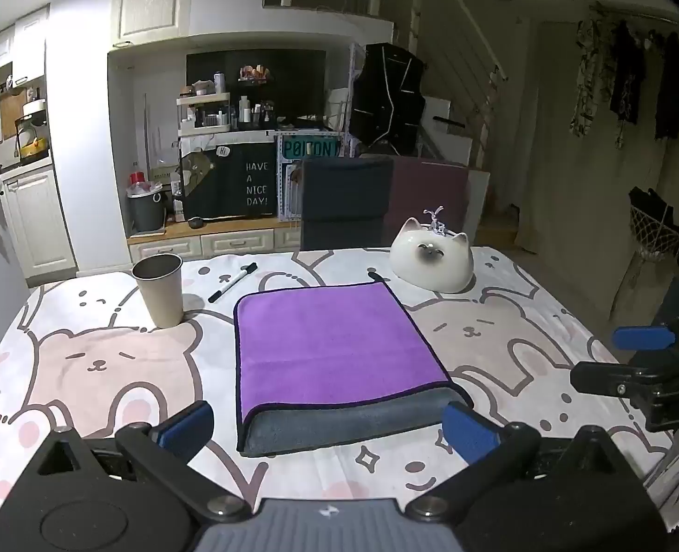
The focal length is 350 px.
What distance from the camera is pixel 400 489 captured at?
0.316 metres

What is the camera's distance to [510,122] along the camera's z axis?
104.18 inches

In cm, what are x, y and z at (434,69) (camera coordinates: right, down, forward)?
(63.2, -139.8, 196.9)

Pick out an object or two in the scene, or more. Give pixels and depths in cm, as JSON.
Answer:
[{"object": "black marker", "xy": [239, 276], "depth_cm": 66.4}, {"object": "purple towel", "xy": [334, 347], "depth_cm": 50.8}, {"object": "white cat-shaped ceramic", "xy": [432, 262], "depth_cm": 65.1}, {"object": "bear-print tablecloth", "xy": [111, 356], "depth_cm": 44.2}, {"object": "metal cup", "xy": [160, 289], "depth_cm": 47.1}, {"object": "dark chair", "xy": [345, 207], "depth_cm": 139.2}]

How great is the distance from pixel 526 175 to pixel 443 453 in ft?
10.526

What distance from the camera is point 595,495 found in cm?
4.6

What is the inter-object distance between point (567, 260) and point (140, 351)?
3022 mm

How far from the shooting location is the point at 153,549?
0.122 ft

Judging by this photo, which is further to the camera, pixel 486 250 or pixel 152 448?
pixel 486 250

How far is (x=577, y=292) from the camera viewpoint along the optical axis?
2323 millimetres

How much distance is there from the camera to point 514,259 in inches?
106.04

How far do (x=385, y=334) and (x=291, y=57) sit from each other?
2.270 m

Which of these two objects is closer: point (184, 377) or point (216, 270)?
point (184, 377)

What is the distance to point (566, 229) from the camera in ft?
8.077

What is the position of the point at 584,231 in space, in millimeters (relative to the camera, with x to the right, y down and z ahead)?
(1965, -433, 2273)

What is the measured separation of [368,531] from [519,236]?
327.5 cm

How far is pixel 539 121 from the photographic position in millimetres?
2559

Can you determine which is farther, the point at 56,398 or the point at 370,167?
the point at 370,167
